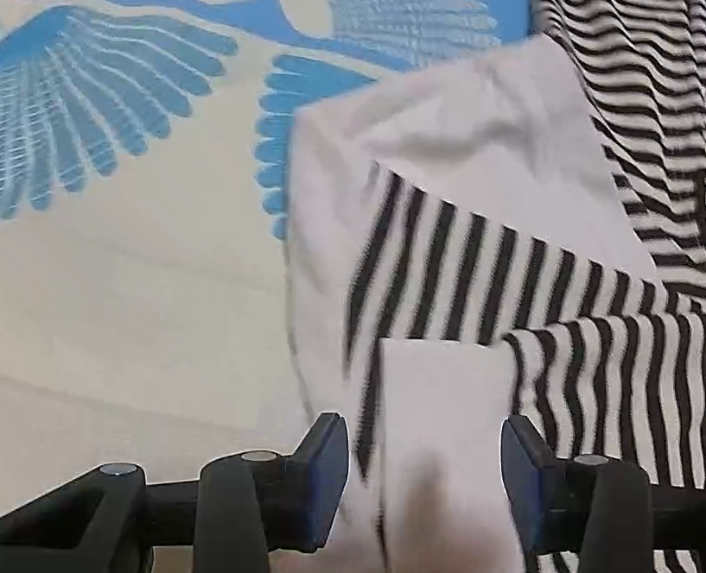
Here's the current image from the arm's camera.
(1) Does the spot at column 89, row 283 appear closer to the camera than the black-and-white striped hoodie at column 619, row 234 in this picture?
Solution: yes
(2) Is the white cuff at column 446, row 458 nearer the camera than the blue bedsheet at column 13, row 61 is?
Solution: yes
(3) depth check: the spot at column 533, row 228 vs the spot at column 426, row 559, which is farther
Solution: spot at column 533, row 228
(4) What's the camera depth reading for the spot at column 364, row 15 in metres? Number only.
Solution: 0.355
(5) Give me the direct distance from the white cuff at column 446, row 458 to the black-and-white striped hoodie at column 619, row 234. [metres] Number only.
Solution: 0.155
(6) Which object, the spot at column 473, row 166 or the spot at column 307, row 284, has more distance to the camera?
Solution: spot at column 473, row 166
(7) The spot at column 696, row 339 is how far from the camera in metres? Number only.
Solution: 0.291
(8) I'd like to know the distance between the blue bedsheet at column 13, row 61 and the spot at column 426, row 559. [metres] Number only.
Solution: 0.323
